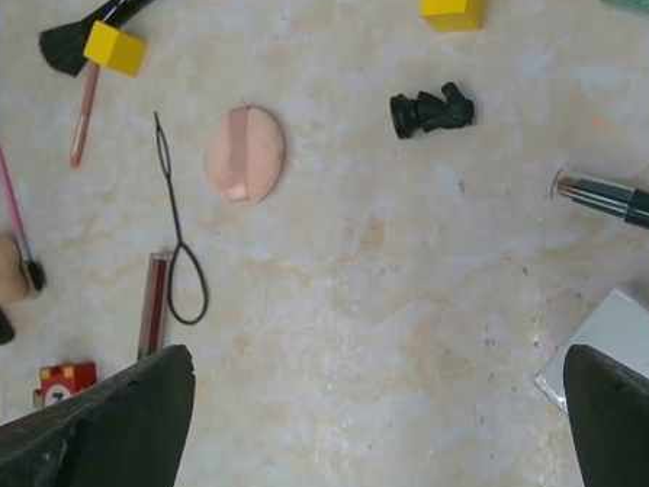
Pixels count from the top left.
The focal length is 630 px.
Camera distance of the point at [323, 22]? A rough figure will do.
Depth: 15 inches.
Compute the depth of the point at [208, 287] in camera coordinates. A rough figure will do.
Close to 16 inches.
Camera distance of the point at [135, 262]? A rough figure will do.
Roughly 18 inches from the viewpoint.
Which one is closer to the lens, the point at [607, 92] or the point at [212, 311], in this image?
The point at [607, 92], it seems.
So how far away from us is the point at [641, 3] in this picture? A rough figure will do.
It's about 11 inches away.
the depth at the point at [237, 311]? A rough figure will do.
It's 16 inches away.
